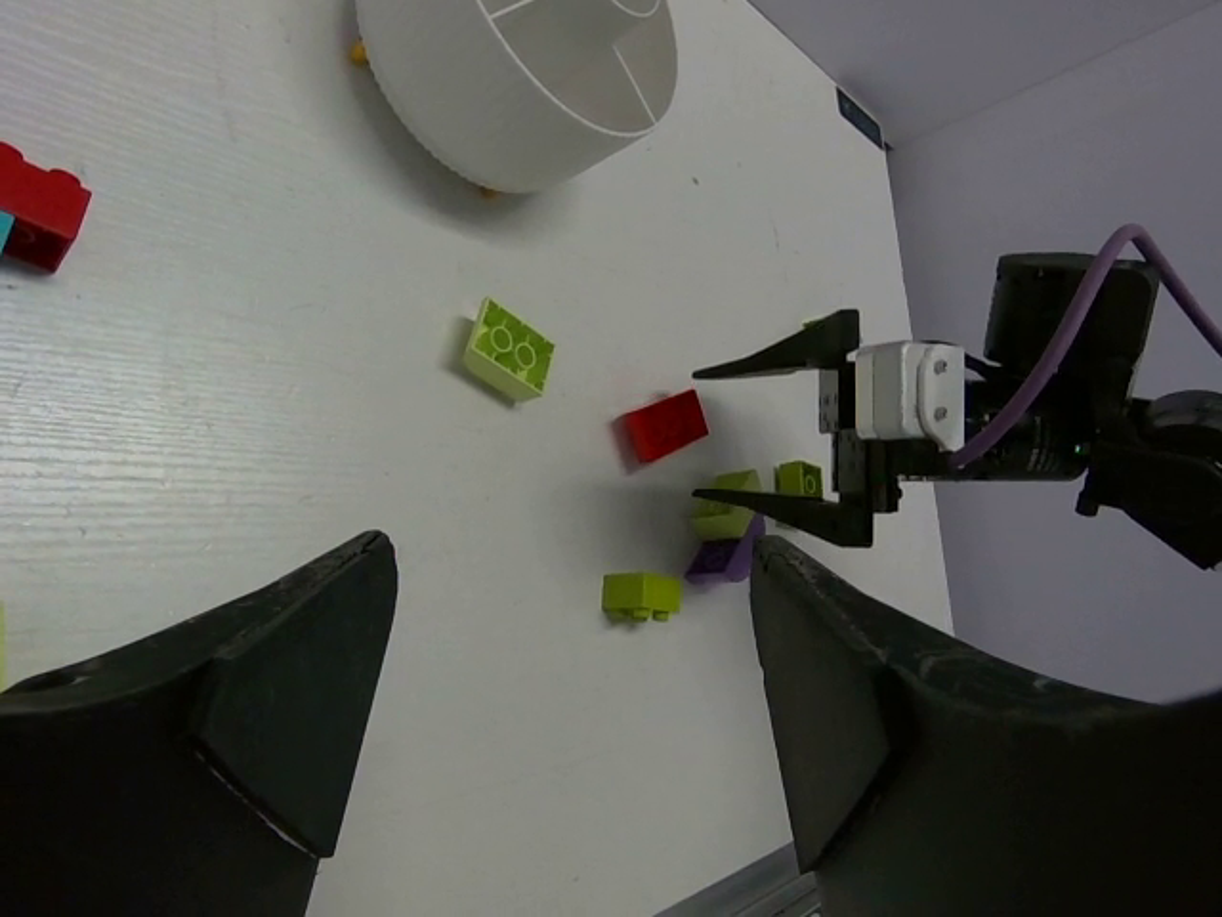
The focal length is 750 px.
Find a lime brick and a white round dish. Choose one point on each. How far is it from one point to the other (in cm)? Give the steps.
Lime brick: at (510, 348), depth ≈ 37.7 cm
White round dish: at (518, 79), depth ≈ 31.2 cm
Offset in the image plane ≈ 10.3 cm
Depth offset = 37.7 - 31.2 = 6.5 cm
Straight-line distance = √(offset in the image plane² + depth offset²) = √(10.3² + 6.5²) = 12.2 cm
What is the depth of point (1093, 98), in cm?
77.2
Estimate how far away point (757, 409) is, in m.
0.573
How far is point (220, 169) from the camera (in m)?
0.307
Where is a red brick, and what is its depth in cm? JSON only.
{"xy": [39, 201], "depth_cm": 23.5}
